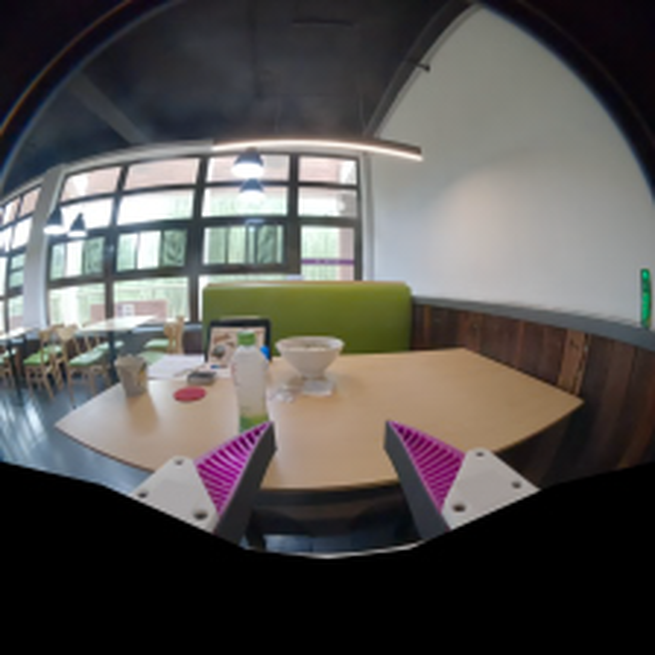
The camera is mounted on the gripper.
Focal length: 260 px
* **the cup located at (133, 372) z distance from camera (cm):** 49.6
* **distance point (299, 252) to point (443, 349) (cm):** 257.3
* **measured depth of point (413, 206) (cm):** 200.5
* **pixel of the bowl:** (308, 361)
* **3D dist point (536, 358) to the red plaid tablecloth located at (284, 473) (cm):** not in frame
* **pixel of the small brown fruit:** no small brown fruit in view
